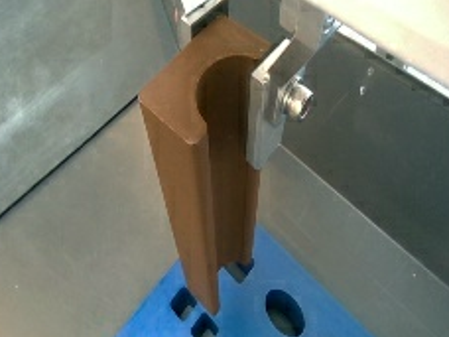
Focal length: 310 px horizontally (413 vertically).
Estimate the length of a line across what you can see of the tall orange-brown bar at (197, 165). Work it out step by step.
Physical size ≈ 13.3 cm
Opposite edges: (190, 289), (206, 29)
Apparent size = √((206 - 190)² + (289 - 29)²) = 260 px
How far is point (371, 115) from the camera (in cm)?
36.5
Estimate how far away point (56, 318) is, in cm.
38.3
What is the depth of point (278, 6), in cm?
40.7
